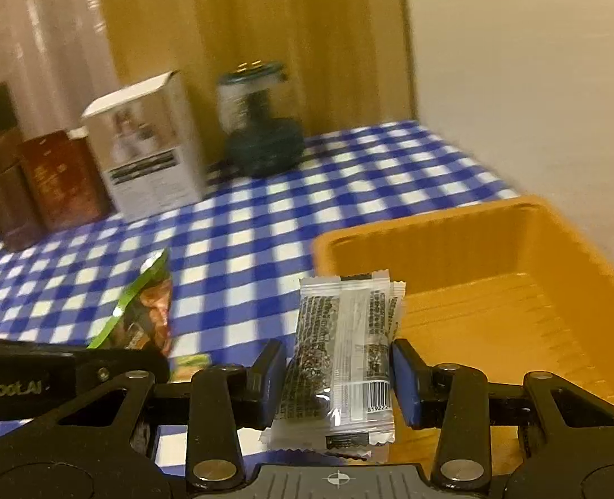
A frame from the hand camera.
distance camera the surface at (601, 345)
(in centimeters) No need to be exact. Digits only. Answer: 25
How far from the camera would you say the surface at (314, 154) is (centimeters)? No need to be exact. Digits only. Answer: 67
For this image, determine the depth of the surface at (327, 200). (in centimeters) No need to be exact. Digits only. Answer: 54
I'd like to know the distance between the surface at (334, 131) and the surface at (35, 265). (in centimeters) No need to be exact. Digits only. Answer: 55
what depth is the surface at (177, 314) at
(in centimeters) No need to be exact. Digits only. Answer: 40
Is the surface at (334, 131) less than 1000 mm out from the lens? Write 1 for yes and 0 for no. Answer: 1
